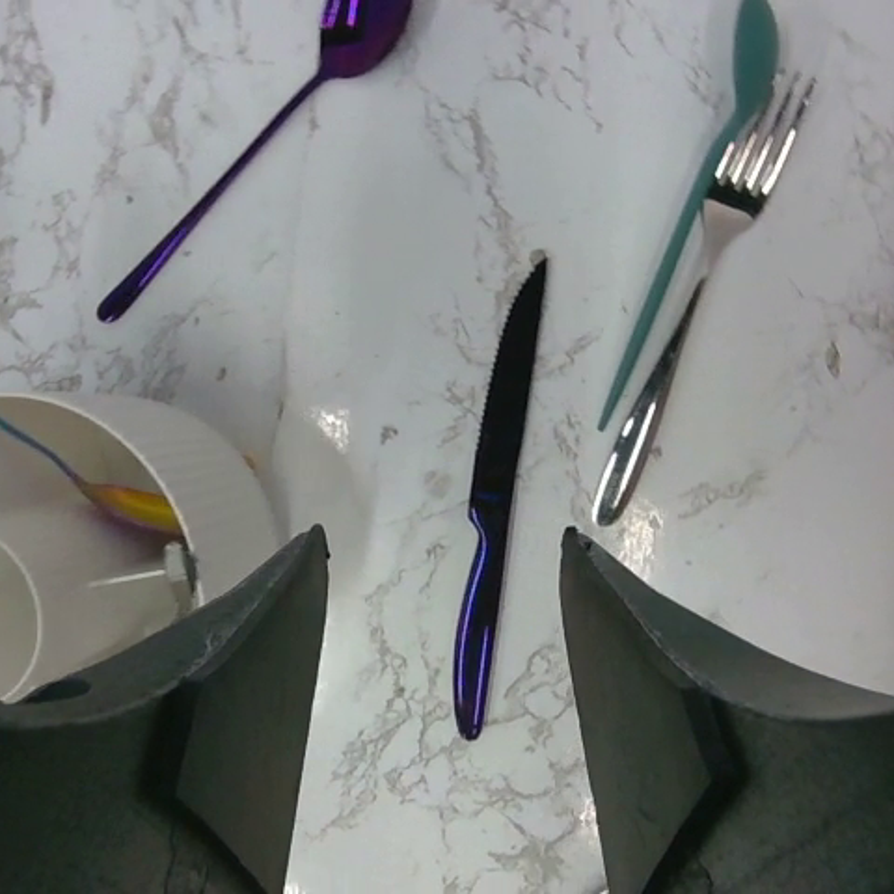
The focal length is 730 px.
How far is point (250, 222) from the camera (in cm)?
33.6
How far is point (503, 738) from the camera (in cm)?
33.3
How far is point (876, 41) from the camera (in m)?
0.291
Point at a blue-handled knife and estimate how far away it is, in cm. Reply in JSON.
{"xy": [501, 429], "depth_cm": 32.0}
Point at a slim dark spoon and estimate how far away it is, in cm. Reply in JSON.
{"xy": [362, 28], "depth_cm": 30.3}
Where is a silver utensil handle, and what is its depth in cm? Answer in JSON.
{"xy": [637, 433], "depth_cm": 31.2}
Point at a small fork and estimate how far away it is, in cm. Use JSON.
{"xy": [755, 159], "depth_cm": 30.0}
